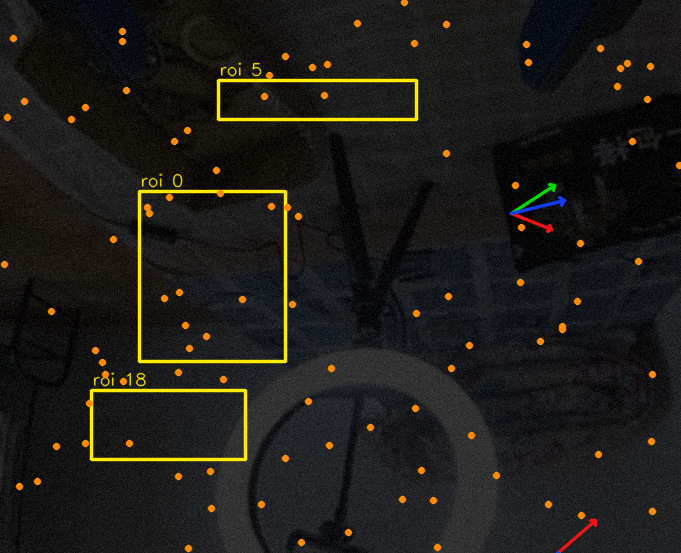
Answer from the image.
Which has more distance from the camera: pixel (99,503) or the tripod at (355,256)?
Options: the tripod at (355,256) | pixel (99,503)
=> pixel (99,503)
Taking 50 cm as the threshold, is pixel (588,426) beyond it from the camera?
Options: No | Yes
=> Yes
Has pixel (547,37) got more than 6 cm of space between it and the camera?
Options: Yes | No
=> Yes
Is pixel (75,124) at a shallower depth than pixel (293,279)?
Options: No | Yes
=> Yes
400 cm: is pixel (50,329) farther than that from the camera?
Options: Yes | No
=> No
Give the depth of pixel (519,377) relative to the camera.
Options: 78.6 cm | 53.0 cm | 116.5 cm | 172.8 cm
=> 116.5 cm
